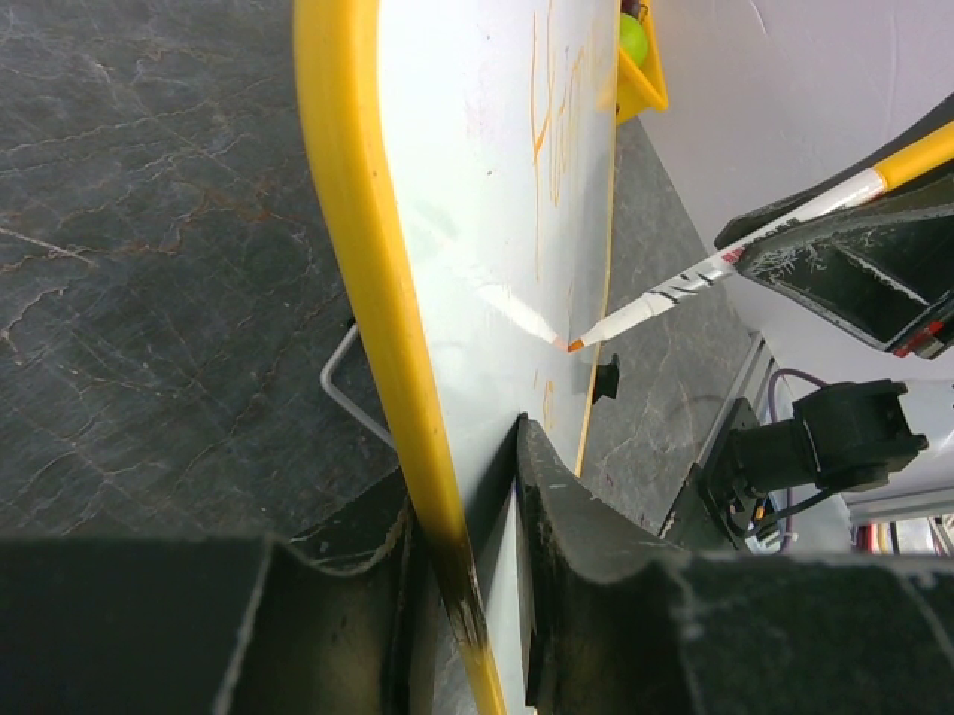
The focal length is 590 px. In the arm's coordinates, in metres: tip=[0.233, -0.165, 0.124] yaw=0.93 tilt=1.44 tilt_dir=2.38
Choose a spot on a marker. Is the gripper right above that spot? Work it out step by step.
Marker: pixel (929, 152)
Spot straight below the gripper: (477, 435)
Error right in the picture ≈ 0.125 m
Error up in the picture ≈ 0.112 m
Picture right, in the arm's axes = (cos(yaw), sin(yaw)) = (cos(0.93), sin(0.93)) = (0.598, 0.802)
Picture up, in the arm's axes = (-sin(yaw), cos(yaw)) = (-0.802, 0.598)
Move = error right × picture right + error up × picture up = 0.125 × (0.598, 0.802) + 0.112 × (-0.802, 0.598) = (-0.015, 0.167) m
Goal = tip + move = (0.233, -0.165) + (-0.015, 0.167) = (0.218, 0.002) m
Length of the move = √((-0.015)² + 0.167²) = 0.168 m
Lined up (within 0.02 m)? 0.168 ≥ 0.02, so no
